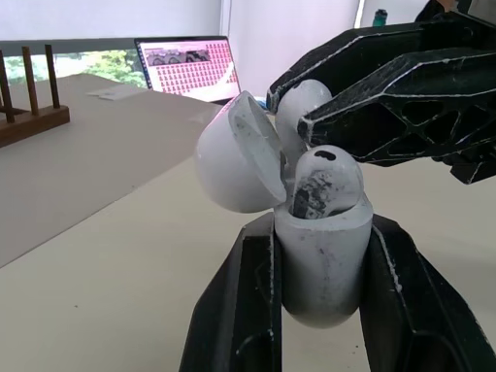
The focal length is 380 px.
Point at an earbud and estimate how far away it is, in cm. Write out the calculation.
Location: (329, 177)
Edge pixels: (327, 146), (327, 217)
Apparent span = 217 − 146 = 71 px
Actual span ≈ 1.4 cm
Distance = focal length × actual span ÷ apparent span = 380 × 1.4 ÷ 71 = 7.5 cm
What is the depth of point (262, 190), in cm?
6.6
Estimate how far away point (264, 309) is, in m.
0.06
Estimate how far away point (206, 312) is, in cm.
6.4
